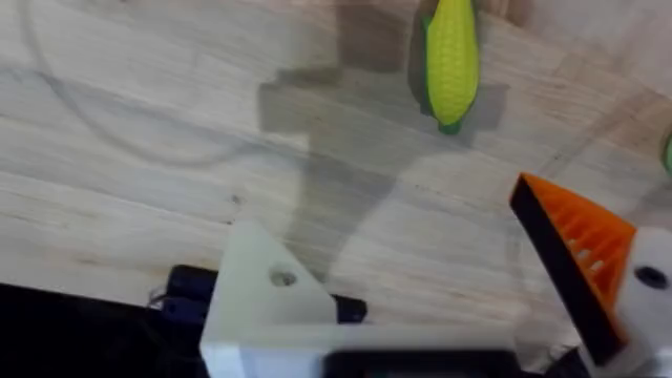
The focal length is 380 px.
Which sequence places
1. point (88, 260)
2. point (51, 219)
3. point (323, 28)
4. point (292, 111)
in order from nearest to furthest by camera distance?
point (323, 28)
point (292, 111)
point (51, 219)
point (88, 260)

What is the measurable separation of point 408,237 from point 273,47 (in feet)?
0.638

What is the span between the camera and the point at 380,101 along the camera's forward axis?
0.931 feet

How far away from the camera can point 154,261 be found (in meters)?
0.335

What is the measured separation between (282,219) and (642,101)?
29.8cm

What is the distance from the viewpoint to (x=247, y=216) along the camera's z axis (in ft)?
1.049

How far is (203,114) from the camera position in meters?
0.278

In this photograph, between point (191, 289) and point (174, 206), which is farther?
point (191, 289)

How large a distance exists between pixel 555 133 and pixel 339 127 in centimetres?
17.3

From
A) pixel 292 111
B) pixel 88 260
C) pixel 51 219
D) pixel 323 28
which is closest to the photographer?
pixel 323 28

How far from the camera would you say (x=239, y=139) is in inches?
11.34

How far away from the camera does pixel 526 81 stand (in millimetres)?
284

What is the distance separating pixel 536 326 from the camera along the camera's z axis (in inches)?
16.02

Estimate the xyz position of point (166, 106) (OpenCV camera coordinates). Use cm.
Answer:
(-11.9, -6.2, 27.3)

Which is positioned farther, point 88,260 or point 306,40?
point 88,260

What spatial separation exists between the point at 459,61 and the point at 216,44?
161 mm

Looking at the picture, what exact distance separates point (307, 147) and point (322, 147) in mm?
12

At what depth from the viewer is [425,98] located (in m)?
0.284

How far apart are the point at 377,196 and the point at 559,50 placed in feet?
0.558

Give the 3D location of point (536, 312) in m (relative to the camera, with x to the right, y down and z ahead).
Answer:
(0.210, 0.124, 0.396)

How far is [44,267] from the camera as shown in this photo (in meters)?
0.329

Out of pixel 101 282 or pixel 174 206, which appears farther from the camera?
pixel 101 282

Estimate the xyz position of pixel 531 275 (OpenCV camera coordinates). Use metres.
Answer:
(0.193, 0.081, 0.372)
